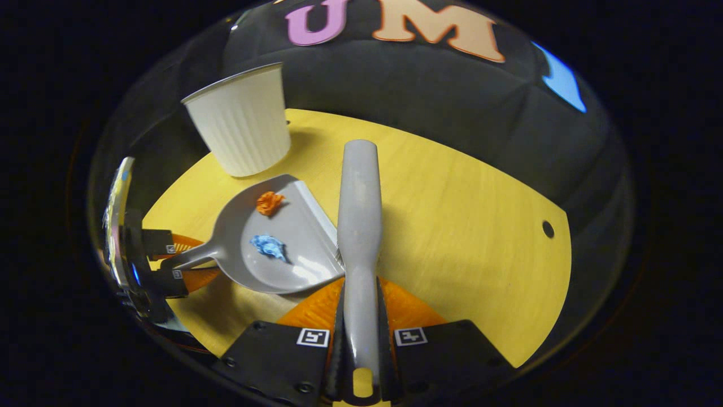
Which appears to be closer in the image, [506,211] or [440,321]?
[440,321]

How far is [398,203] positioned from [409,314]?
0.628 feet

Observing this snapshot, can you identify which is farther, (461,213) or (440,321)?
(461,213)

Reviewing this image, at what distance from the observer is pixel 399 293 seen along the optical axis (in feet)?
0.369

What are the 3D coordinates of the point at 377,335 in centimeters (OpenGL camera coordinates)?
(1.1, -6.9, -8.1)

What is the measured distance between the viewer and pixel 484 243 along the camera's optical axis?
0.713 ft

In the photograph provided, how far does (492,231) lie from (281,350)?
30.0 centimetres

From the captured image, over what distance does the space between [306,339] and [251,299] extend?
0.169 meters

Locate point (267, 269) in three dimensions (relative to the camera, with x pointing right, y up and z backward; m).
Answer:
(-0.110, -0.067, -0.205)

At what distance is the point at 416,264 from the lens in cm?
20.6

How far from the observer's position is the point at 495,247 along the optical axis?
0.213 m

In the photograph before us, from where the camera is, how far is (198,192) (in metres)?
0.284

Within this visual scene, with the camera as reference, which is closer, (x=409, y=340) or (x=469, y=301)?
(x=409, y=340)

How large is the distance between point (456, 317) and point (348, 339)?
15.6 cm

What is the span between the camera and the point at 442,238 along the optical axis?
0.737ft

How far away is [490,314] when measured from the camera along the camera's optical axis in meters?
0.159

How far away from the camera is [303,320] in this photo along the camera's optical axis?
0.085m
